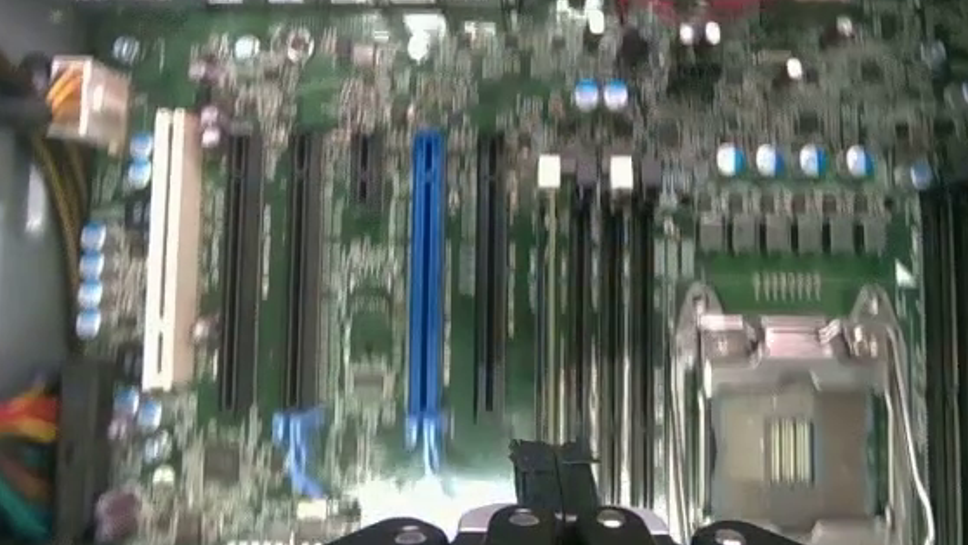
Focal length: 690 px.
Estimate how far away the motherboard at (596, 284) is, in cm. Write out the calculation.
Physical span ≈ 27.5 cm
Edge pixels: (79, 305), (925, 272)
Span in the image = sqrt((925 - 79)^2 + (305 - 272)^2) = 847 px
Depth = focal length * physical span / span in the image = 690 * 27.5 / 847 = 22.4 cm
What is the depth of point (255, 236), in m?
0.226
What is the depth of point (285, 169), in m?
0.228
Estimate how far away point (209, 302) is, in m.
0.226
